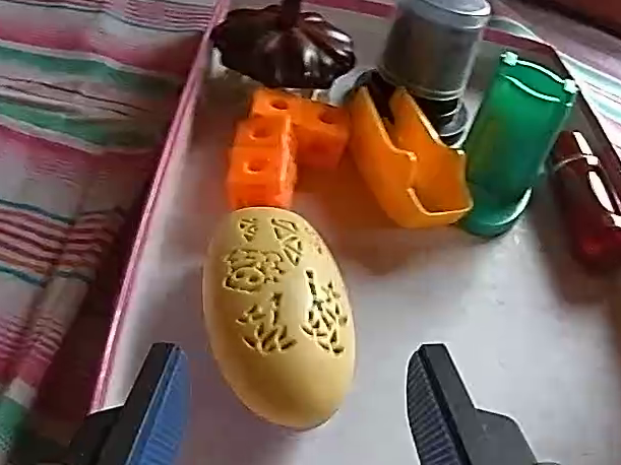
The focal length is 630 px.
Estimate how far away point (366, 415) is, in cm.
17.2
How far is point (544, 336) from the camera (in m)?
0.205
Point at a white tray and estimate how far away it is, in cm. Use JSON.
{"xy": [566, 377], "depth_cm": 19.3}
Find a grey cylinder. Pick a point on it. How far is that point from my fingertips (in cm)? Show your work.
Where the fingertips would meet: pixel (297, 353), depth: about 13.1 cm
Grey cylinder: pixel (436, 42), depth: about 25.3 cm
Forward = object depth - fingertip depth = 25.3 - 13.1 = 12.2 cm
Right of the fingertips: about 5.8 cm
Down from the fingertips: about -9.7 cm
Straight-line distance = sqrt(forward^2 + right^2 + down^2) = sqrt(12.2^2 + 5.8^2 + (-9.7)^2) = 16.6 cm
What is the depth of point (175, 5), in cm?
34.1
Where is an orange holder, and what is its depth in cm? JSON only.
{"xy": [406, 158], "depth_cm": 22.3}
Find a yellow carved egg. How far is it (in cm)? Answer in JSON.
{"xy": [278, 318], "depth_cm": 15.1}
